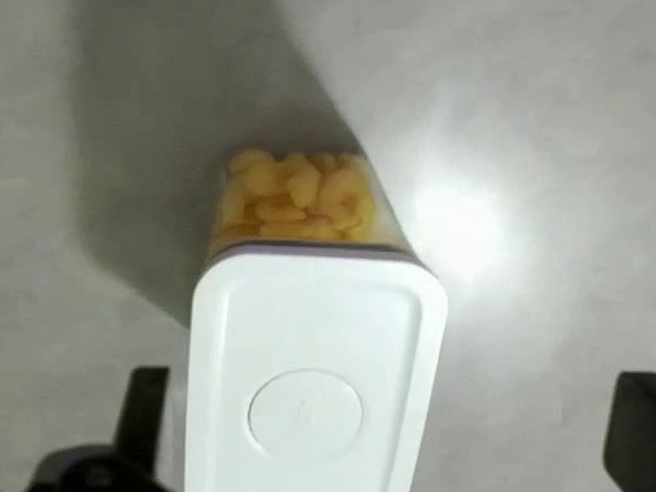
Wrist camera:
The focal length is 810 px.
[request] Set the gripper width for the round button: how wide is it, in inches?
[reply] 2.0 inches
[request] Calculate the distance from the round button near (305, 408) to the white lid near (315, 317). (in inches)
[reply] 1.9 inches
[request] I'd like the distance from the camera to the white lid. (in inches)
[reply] 13.1 inches
